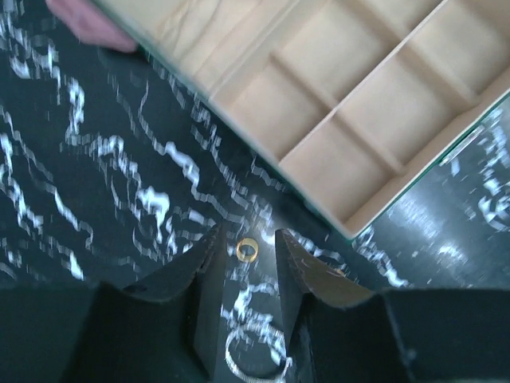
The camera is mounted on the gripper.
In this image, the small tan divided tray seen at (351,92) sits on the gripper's right.
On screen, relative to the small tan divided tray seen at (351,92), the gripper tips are lower.
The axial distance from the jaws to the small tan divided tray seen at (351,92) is 16 cm.
